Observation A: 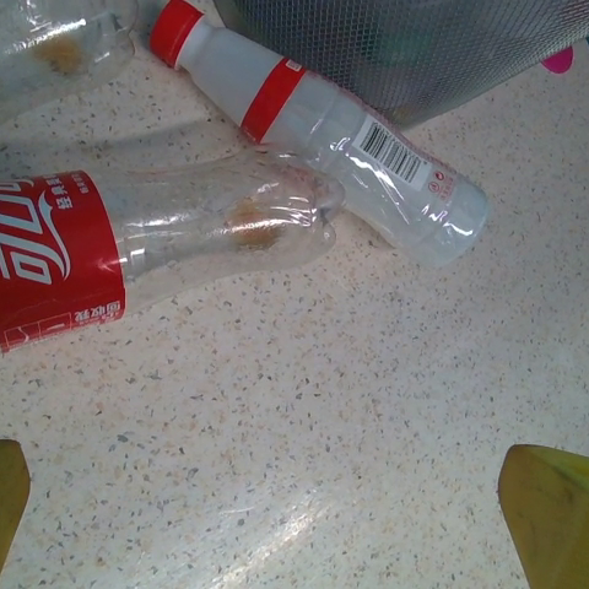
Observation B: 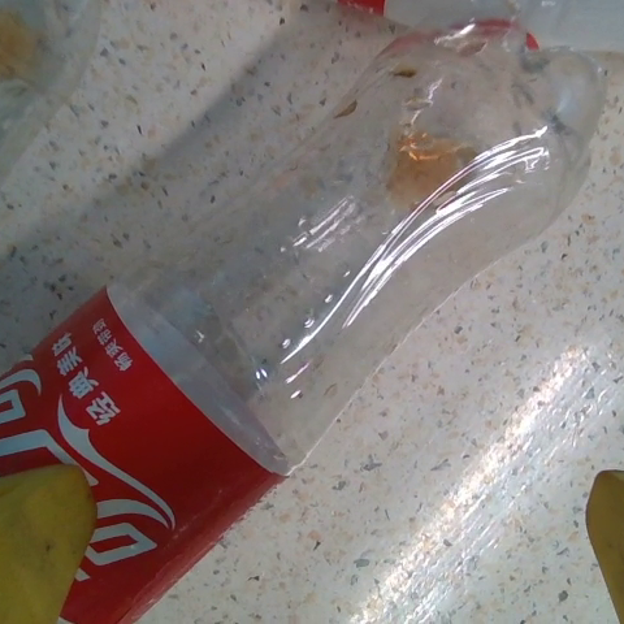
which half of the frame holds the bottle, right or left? left
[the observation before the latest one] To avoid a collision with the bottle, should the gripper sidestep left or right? left
